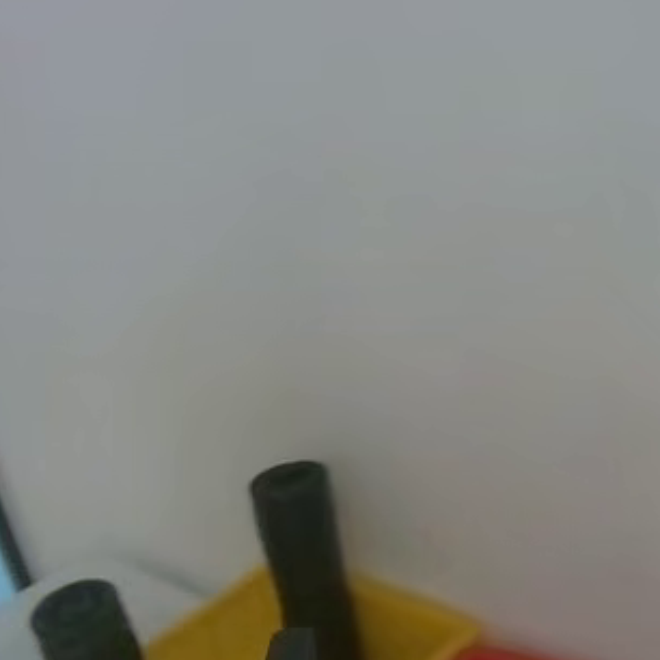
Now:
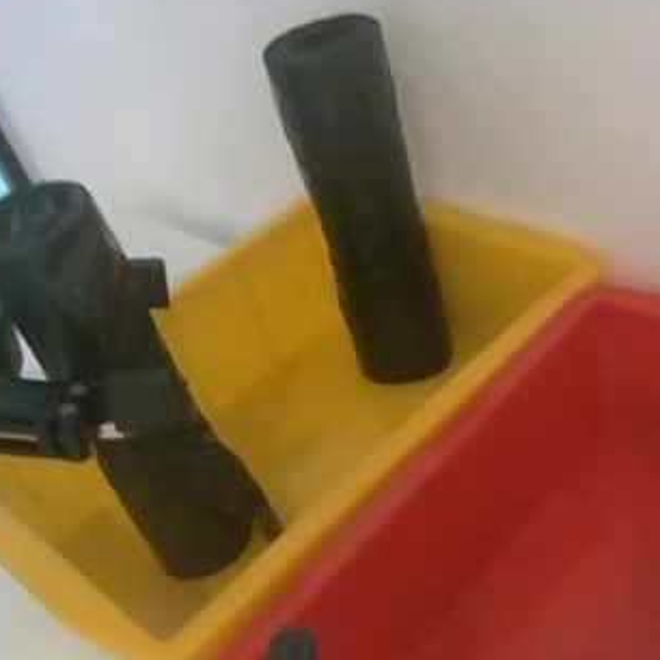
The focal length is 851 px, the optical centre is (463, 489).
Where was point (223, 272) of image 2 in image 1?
[193, 624]
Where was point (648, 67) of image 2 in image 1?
[503, 512]
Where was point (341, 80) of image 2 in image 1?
[303, 509]
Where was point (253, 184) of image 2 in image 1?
[215, 549]
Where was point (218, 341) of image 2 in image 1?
out of view
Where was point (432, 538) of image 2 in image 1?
out of view
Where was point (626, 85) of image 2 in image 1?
[491, 519]
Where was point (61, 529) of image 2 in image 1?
out of view
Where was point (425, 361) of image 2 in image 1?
out of view
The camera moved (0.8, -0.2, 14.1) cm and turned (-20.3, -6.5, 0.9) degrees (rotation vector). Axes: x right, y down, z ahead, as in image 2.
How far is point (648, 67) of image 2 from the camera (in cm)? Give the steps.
Match in image 1: (503, 512)
Lens distortion: small
Without the rotation = (503, 512) rotated by (20.3, 6.5, -0.9) degrees = (605, 197)
Shift in y = 197 - 67 = 130 px
Pixels from centre = 197 - 489 = -292 px
Depth = (focal length * move down - pixels from centre * move ahead) / shift = (851 * (-0.2) - (-292) * 14.1) / 130 = (-170.2 - (-4117.2)) / 130 = 3947 / 130 = 30.4 cm
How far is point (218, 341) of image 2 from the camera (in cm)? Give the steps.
Match in image 1: out of view, so can't triangulate
Depth: about 41.5 cm
